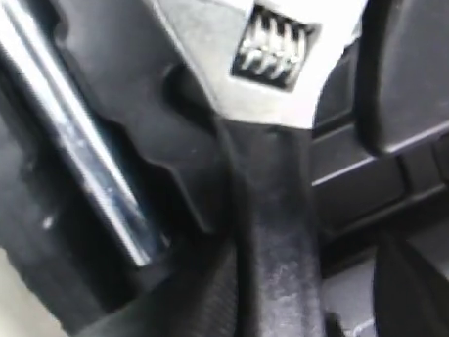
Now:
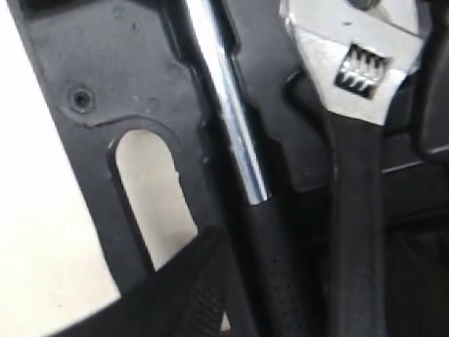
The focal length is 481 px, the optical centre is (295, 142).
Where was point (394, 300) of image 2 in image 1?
on the gripper
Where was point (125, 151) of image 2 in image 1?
out of view
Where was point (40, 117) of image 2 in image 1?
out of view
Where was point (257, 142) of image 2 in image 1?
[132, 172]
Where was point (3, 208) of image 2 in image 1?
out of view
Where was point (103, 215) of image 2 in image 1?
out of view
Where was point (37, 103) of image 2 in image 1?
out of view
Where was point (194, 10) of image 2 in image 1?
out of view
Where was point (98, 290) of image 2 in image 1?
out of view
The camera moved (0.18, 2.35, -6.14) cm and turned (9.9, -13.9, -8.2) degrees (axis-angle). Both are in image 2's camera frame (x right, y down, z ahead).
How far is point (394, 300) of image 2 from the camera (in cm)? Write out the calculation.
In image 1: it moves with the camera, so can't triangulate
Depth by eye ≈ 11.0 cm
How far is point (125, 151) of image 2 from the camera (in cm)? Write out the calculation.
In image 1: out of view, so can't triangulate
Depth by eye ≈ 18.0 cm
